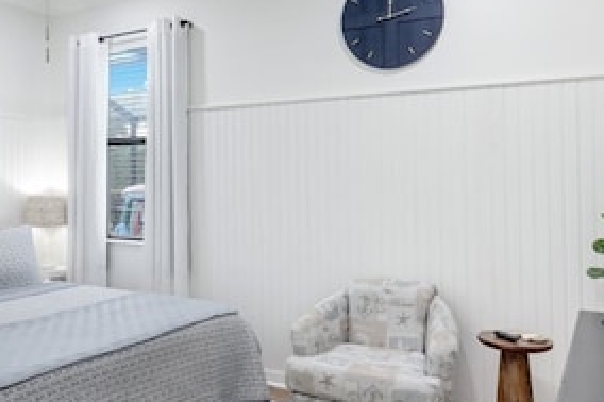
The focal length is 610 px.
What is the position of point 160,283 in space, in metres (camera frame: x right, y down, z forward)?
(-0.97, 0.56, 4.00)

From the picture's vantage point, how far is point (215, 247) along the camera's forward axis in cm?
403

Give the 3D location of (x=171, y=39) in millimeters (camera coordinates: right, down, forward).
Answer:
(-893, -1084, 3979)

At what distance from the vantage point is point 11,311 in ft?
9.74

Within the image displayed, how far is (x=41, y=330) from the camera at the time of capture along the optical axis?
2.58 metres

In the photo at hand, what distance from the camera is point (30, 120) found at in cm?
449

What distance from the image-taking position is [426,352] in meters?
3.10

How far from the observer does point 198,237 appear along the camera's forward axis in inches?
161

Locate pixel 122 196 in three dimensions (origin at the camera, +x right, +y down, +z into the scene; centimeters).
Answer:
(-136, -3, 440)

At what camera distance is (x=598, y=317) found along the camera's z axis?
8.24 ft

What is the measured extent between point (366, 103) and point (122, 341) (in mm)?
1924

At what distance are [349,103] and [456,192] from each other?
780mm

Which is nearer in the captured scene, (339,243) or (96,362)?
(96,362)

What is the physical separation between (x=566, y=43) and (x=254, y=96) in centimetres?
174

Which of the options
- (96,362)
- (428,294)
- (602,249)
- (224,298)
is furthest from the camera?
(224,298)

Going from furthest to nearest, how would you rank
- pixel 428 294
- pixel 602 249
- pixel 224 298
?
pixel 224 298 → pixel 428 294 → pixel 602 249

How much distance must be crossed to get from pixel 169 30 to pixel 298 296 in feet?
6.38

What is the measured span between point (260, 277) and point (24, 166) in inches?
82.3

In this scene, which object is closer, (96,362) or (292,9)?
(96,362)

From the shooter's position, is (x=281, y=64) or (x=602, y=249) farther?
(x=281, y=64)

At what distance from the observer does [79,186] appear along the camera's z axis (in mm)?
4343

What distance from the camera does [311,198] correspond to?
3730mm

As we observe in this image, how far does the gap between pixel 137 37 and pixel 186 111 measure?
0.73 m
